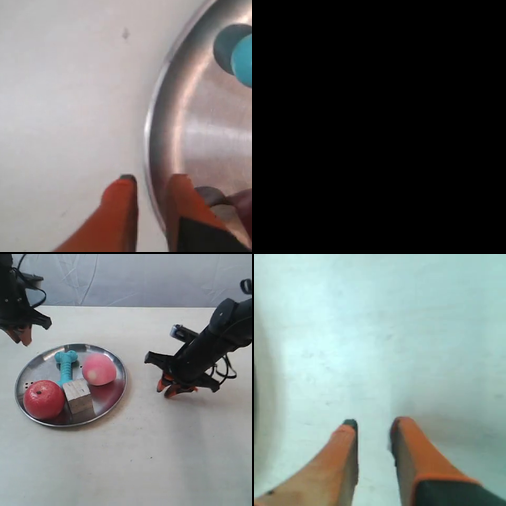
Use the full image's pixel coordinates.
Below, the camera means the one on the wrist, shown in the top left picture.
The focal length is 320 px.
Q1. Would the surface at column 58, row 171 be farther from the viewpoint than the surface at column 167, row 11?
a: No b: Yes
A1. b: Yes

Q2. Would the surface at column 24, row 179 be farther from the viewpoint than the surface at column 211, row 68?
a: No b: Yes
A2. b: Yes

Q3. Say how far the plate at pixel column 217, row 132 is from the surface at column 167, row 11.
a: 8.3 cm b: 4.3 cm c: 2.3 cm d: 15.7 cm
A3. a: 8.3 cm

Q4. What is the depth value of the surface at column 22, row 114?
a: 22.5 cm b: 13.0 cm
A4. a: 22.5 cm

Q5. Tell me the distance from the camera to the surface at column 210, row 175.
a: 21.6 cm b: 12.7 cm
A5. a: 21.6 cm

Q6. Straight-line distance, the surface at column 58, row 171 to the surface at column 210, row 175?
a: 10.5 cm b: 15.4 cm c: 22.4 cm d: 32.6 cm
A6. a: 10.5 cm

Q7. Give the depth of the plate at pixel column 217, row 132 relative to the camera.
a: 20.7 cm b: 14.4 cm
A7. a: 20.7 cm

